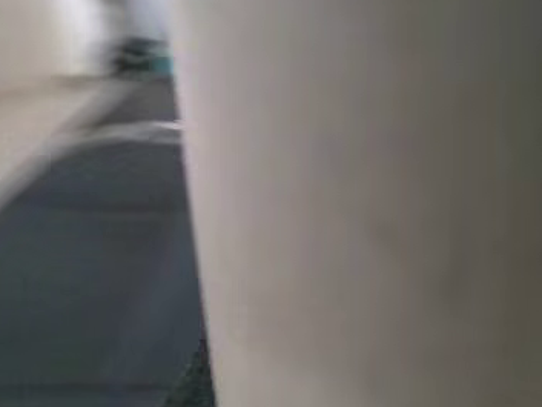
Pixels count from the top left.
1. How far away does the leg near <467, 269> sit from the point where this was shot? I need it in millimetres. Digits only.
37
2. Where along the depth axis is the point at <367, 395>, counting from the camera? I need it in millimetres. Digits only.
43
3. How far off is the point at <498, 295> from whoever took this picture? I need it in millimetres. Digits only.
37
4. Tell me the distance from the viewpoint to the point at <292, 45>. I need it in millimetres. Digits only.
37
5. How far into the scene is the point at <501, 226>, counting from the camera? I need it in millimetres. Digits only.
36
